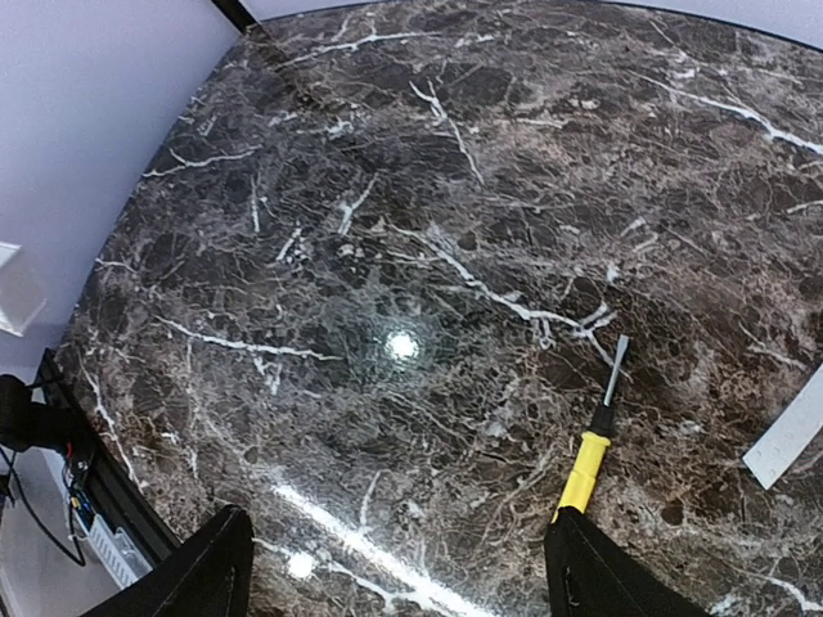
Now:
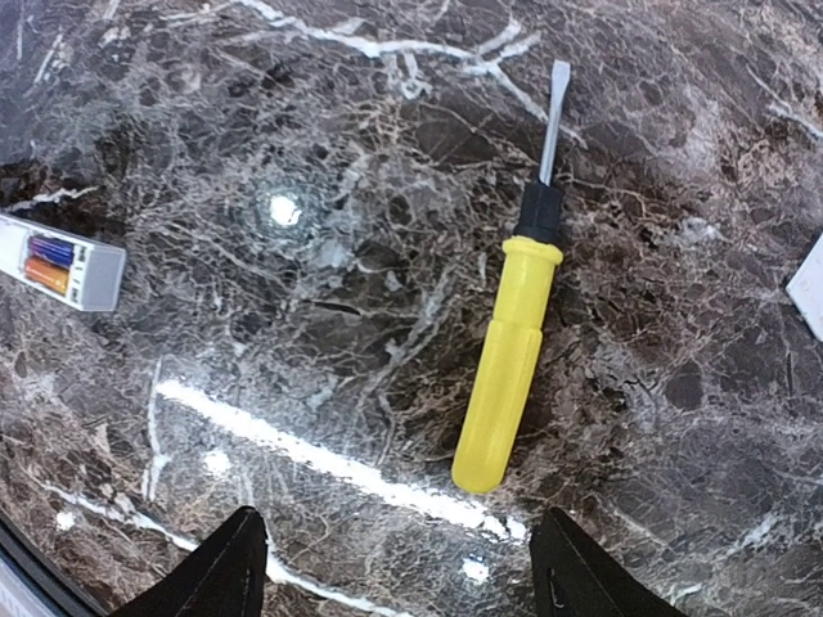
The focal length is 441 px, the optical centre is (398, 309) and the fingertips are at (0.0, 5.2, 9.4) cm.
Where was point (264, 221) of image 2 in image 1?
[458, 406]
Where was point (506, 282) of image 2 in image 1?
[581, 453]
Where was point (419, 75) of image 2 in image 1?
[550, 335]
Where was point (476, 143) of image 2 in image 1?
[575, 378]
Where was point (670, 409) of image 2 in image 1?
[663, 524]
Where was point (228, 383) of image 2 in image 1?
[423, 490]
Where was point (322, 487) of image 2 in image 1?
[468, 552]
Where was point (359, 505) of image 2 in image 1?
[488, 563]
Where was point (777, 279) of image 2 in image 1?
[737, 453]
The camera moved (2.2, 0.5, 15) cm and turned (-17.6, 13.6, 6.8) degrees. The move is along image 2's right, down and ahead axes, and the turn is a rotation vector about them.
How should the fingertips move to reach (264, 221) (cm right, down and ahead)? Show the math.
Match in image 1: (458, 406)
Lens distortion: too large to triangulate
Depth ~ 16.0 cm
Right of the camera ~ -5.1 cm
Down from the camera ~ -3.3 cm
From the fingertips = (right, down, depth) - fingertips = (-5.1, -3.3, 16.0) - (0.0, 5.2, 9.4) = (-5.1, -8.5, 6.6) cm
Is that point where the fingertips would close? no
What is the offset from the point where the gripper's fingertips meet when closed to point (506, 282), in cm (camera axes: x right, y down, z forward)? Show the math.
Match in image 1: (581, 453)
Lens distortion: too large to triangulate
Depth ~ 12.9 cm
Right of the camera = (x - centre x) * depth / focal length = (506 - 398) * 12.9 / 441 = 3.2 cm
Down from the camera = (y - centre y) * depth / focal length = (282 - 309) * 12.9 / 441 = -0.8 cm
From the fingertips = (right, down, depth) - fingertips = (3.2, -0.8, 12.9) - (0.0, 5.2, 9.4) = (3.2, -6.0, 3.5) cm
Is that point where the fingertips would close? no
